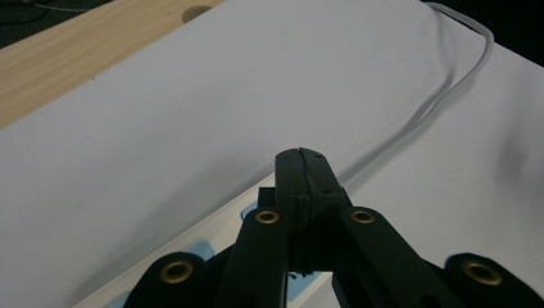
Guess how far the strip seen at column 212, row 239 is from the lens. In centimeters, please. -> 15.8
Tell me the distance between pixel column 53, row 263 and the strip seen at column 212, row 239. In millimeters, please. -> 97
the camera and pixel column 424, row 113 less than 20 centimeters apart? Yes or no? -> No
